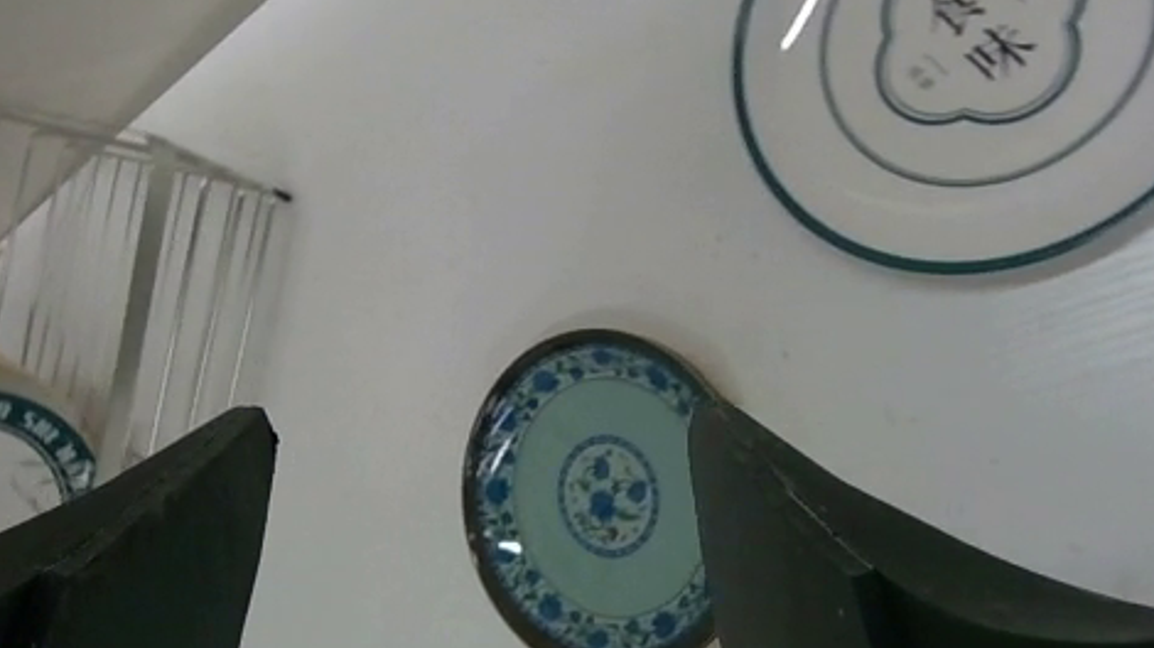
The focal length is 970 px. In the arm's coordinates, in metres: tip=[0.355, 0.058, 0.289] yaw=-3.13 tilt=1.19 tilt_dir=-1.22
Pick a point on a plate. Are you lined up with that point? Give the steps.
Plate: at (1002, 20)
Spot straight below the gripper: (966, 455)
Offset right in the picture: about 0.030 m
Offset up in the picture: about 0.157 m
Picture right, in the arm's axes = (cos(yaw), sin(yaw)) = (cos(-3.13), sin(-3.13)) = (-1.000, -0.012)
Picture up, in the arm's axes = (-sin(yaw), cos(yaw)) = (0.012, -1.000)
Move = offset right * picture right + offset up * picture up = 0.030 * (-1.000, -0.012) + 0.157 * (0.012, -1.000) = (-0.028, -0.157) m
New position = tip + move = (0.355, 0.058) + (-0.028, -0.157) = (0.327, -0.099) m
Length of the move = sqrt((-0.028)^2 + (-0.157)^2) = 0.159 m
Lined up (within 0.02 m)? 0.159 >= 0.02, so no
